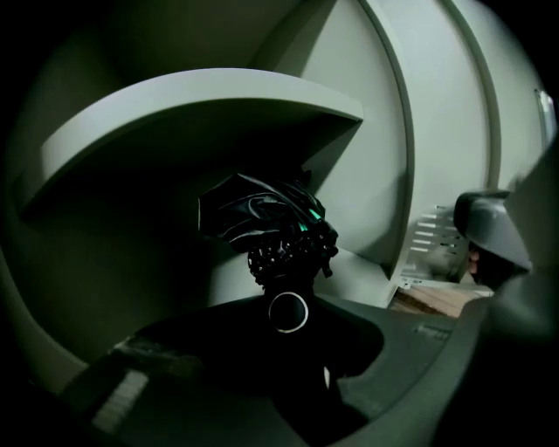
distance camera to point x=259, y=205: 10 cm.
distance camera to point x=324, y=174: 19 cm.
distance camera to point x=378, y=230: 15 cm.
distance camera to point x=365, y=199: 15 cm.
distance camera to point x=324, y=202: 21 cm.
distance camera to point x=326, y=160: 17 cm.
